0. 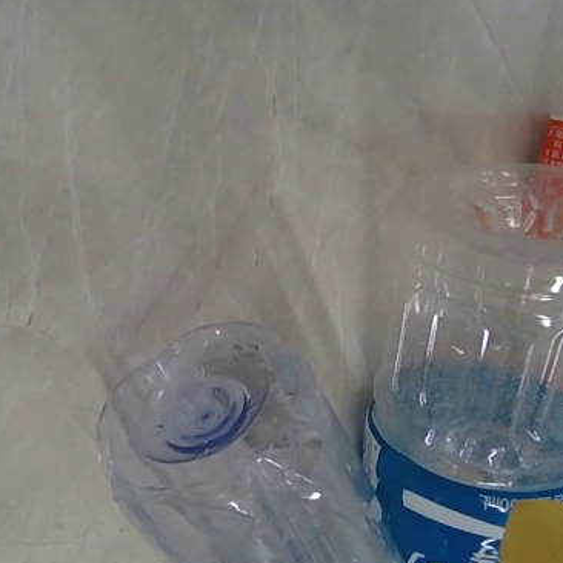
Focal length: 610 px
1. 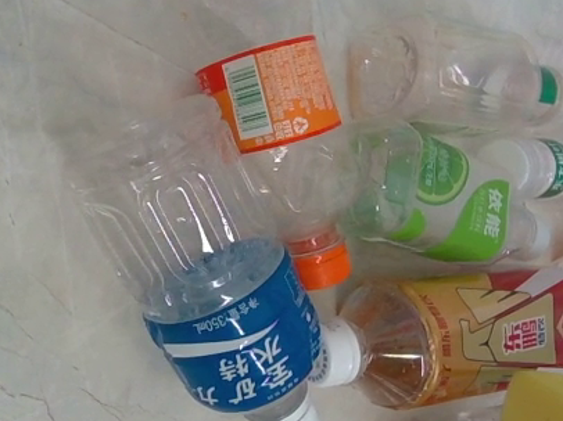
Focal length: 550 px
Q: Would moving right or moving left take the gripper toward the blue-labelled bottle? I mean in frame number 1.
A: Left.
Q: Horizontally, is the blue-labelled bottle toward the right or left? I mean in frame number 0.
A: Right.
